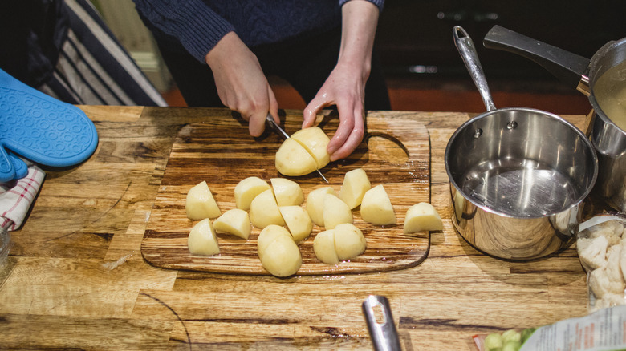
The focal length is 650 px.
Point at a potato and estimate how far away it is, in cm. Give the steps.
Pixel: (278, 252)
Edge pixels: (266, 227), (290, 275)
Apparent size = √((290 - 266)² + (275 - 227)²) = 54 px
Physical size ≈ 6.4 cm
Depth = focal length × physical size / apparent size = 650 × 6.4 / 54 = 77.0 cm
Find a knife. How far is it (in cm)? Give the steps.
Pixel: (285, 136)
Edge pixels: (266, 117), (327, 183)
Apparent size = √((327 - 266)² + (183 - 117)²) = 90 px
Physical size ≈ 12.7 cm
Depth = focal length × physical size / apparent size = 650 × 12.7 / 90 = 91.7 cm
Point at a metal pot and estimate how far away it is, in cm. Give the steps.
Pixel: (517, 175)
Edge pixels: (457, 26), (544, 256)
Apparent size = √((544 - 457)² + (256 - 26)²) = 246 px
Physical size ≈ 30.3 cm
Depth = focal length × physical size / apparent size = 650 × 30.3 / 246 = 80.1 cm
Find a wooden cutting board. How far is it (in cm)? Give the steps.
Pixel: (252, 156)
Edge pixels: (156, 202), (428, 185)
Apparent size = √((428 - 156)² + (202 - 185)²) = 273 px
Physical size ≈ 37.1 cm
Depth = focal length × physical size / apparent size = 650 × 37.1 / 273 = 88.3 cm
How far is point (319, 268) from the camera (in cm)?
78.4
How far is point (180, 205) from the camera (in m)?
0.871
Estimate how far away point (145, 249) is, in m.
0.820
